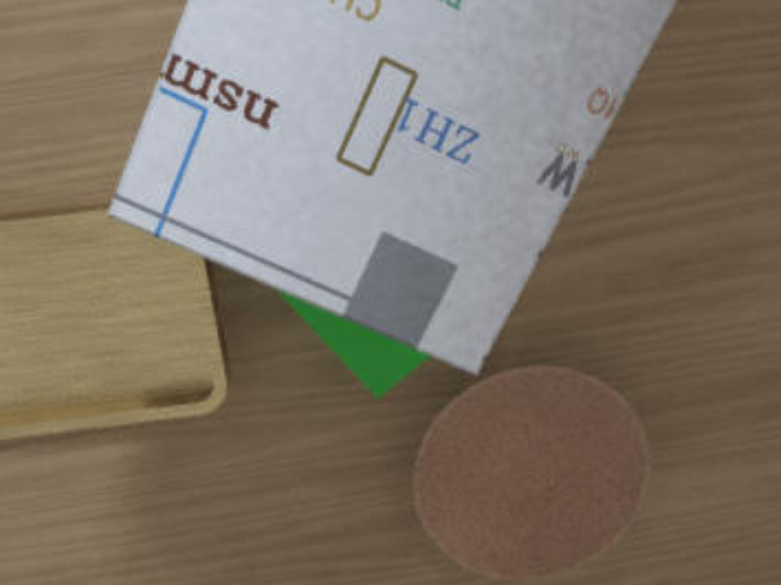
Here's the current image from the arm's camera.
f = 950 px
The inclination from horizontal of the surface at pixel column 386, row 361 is 0°.
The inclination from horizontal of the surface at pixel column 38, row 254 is 0°.
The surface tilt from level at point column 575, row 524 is 41°.
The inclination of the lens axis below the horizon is 74°.
